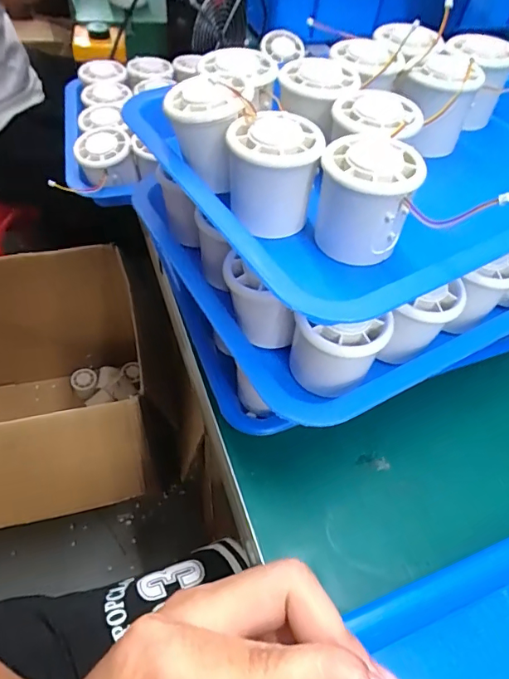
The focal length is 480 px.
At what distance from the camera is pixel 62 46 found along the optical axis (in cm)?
160.0

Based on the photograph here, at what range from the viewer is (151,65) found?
23.85 inches

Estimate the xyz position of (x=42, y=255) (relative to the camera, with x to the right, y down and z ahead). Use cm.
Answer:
(-39.5, -15.7, 89.4)

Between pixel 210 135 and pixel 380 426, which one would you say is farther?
pixel 380 426

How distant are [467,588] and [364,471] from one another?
9.3 cm

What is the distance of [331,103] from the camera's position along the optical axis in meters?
0.320

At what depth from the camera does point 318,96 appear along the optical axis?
0.328m

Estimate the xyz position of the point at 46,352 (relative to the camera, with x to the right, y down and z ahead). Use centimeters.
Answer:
(-48.0, 3.0, 110.1)

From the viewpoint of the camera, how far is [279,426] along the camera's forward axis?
336mm

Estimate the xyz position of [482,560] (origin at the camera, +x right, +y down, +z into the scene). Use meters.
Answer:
(0.135, 0.131, 0.285)

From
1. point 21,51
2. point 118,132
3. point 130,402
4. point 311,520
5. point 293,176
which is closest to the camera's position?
point 293,176

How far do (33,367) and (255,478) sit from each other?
960mm

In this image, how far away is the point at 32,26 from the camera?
1.448 metres

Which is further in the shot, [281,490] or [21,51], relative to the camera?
[21,51]

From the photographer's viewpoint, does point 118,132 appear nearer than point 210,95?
No

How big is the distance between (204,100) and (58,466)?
614 millimetres

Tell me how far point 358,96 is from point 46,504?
27.89 inches

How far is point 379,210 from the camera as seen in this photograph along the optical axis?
0.867 ft

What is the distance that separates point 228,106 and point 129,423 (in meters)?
0.540

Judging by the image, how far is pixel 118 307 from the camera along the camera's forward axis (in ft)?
3.363

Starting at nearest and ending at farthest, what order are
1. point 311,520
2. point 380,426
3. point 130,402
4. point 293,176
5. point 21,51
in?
1. point 293,176
2. point 311,520
3. point 380,426
4. point 130,402
5. point 21,51

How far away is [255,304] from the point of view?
11.62 inches
